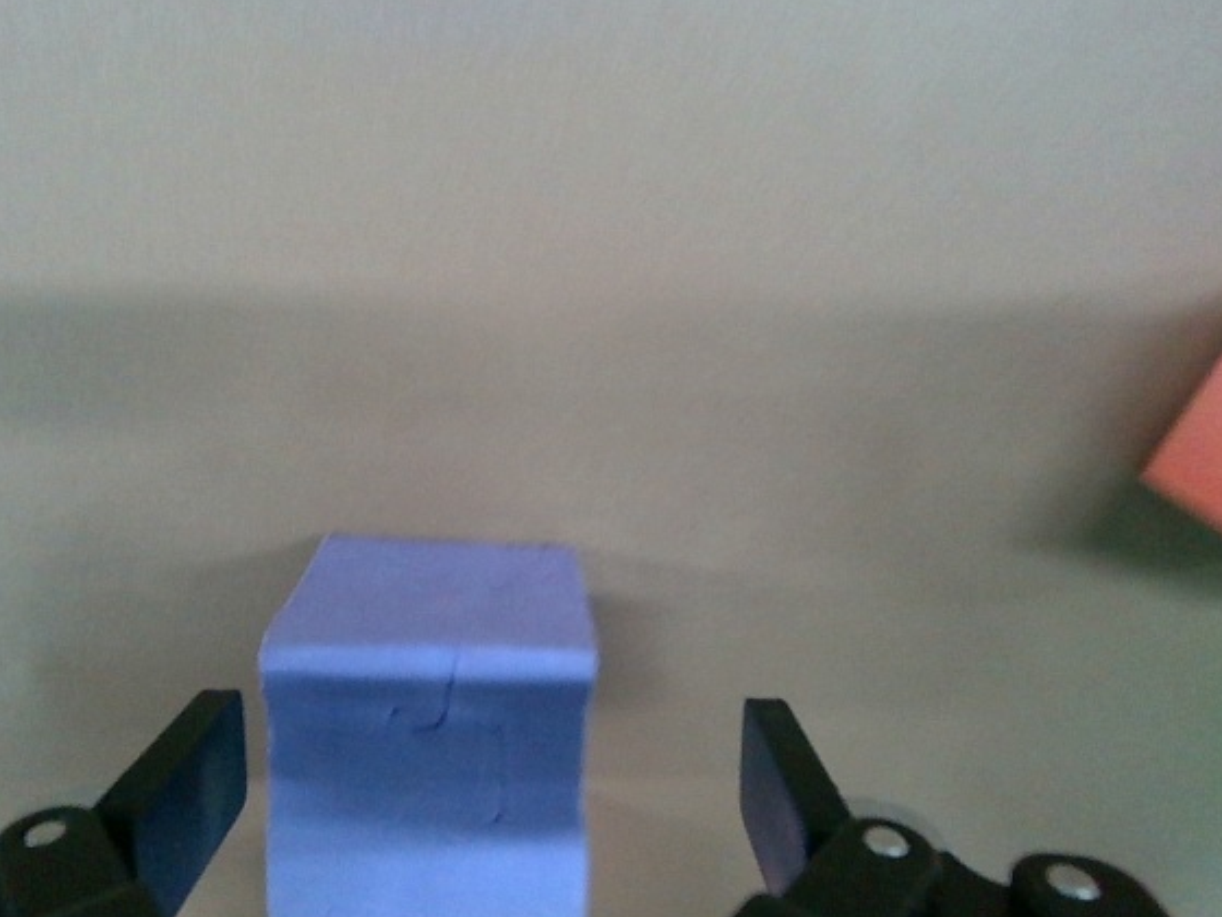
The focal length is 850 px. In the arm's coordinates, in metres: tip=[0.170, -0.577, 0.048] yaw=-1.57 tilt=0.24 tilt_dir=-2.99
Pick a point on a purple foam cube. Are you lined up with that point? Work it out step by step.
Purple foam cube: pixel (428, 760)
Going straight down, the gripper lands at: (494, 739)
Offset right in the image ≈ -0.012 m
Offset up in the image ≈ 0.000 m
Image right, in the arm's axes = (cos(yaw), sin(yaw)) = (cos(-1.57), sin(-1.57)) = (0.001, -1.000)
Image up, in the arm's axes = (-sin(yaw), cos(yaw)) = (1.000, 0.001)
Move = offset right * image right + offset up * image up = -0.012 * (0.001, -1.000) + 0.000 * (1.000, 0.001) = (0.000, 0.012) m
Goal = tip + move = (0.170, -0.577) + (0.000, 0.012) = (0.170, -0.565) m
Distance to move = sqrt(0.000^2 + 0.012^2) = 0.012 m
Lined up (within 0.02 m)? 0.012 < 0.02, so yes
